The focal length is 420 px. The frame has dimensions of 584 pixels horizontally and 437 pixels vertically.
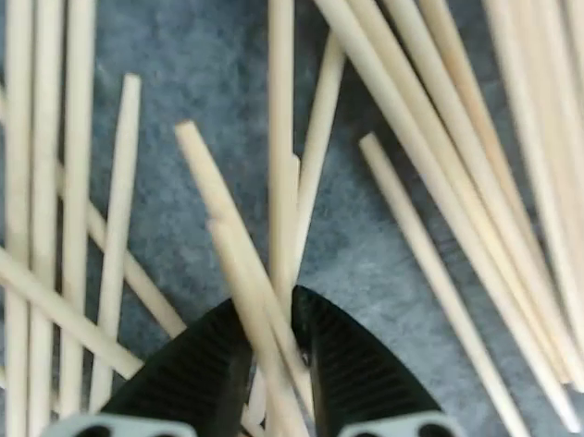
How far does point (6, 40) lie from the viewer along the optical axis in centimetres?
11.0

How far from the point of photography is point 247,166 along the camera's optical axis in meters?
0.118

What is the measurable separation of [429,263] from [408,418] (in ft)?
0.188

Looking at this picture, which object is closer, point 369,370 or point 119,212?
point 369,370

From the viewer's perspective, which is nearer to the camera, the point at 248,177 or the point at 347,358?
the point at 347,358

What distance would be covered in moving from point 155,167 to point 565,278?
0.125 meters

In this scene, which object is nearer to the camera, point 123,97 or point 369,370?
point 369,370

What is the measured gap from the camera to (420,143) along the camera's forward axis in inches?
4.41

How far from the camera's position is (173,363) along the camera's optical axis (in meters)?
0.092

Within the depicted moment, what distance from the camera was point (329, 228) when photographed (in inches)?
4.88

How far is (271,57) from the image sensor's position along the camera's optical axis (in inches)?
4.25

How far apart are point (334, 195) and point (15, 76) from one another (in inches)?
3.42

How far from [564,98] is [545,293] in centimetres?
5.8

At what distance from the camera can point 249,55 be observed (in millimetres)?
109

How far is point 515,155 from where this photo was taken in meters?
0.117

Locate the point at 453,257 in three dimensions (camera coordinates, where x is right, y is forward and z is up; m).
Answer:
(0.049, 0.127, -0.012)

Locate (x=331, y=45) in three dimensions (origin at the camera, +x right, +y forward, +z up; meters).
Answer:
(0.010, 0.107, 0.044)

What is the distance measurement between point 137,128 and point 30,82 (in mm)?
27

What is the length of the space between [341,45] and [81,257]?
0.297ft

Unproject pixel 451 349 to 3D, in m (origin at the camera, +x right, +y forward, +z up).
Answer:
(0.052, 0.136, -0.043)

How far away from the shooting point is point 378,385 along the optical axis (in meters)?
0.086
